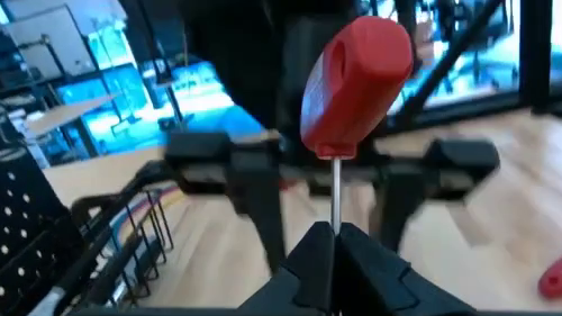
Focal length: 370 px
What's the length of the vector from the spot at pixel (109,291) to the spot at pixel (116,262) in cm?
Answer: 4.5 cm.
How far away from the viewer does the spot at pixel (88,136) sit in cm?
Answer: 363.4 cm.
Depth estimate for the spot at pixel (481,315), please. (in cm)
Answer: 3.4 cm.
